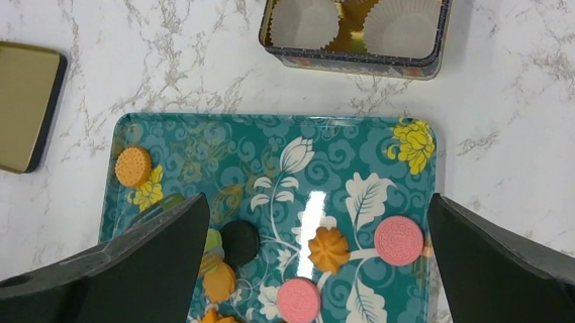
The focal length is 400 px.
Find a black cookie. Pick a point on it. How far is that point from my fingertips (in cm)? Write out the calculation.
Where the fingertips would meet: at (316, 206), depth ~ 14.9 cm
Black cookie: at (241, 241), depth ~ 40.1 cm
Ahead = object depth - fingertip depth = 40.1 - 14.9 = 25.2 cm
Right of the fingertips ~ -8.0 cm
Down from the fingertips ~ 7.1 cm
Straight-line distance = sqrt(ahead**2 + right**2 + down**2) = sqrt(25.2**2 + (-8.0)**2 + 7.1**2) = 27.4 cm
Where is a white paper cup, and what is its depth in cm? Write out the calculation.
Pixel: (304, 23)
Opposite edges: (272, 13), (338, 18)
Apparent size = sqrt((338 - 272)**2 + (18 - 13)**2) = 66 px
True size ~ 6.9 cm
Depth = focal length * true size / apparent size = 400 * 6.9 / 66 = 41.8 cm
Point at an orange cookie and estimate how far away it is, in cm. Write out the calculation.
Pixel: (133, 166)
Opposite edges: (133, 146), (133, 186)
Apparent size = 186 - 146 = 40 px
True size ~ 4.6 cm
Depth = focal length * true size / apparent size = 400 * 4.6 / 40 = 46.0 cm
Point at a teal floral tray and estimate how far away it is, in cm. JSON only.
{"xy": [293, 176], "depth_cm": 40.6}
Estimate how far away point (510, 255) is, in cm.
8.7
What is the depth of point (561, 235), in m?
0.33
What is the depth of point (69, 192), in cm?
50.9
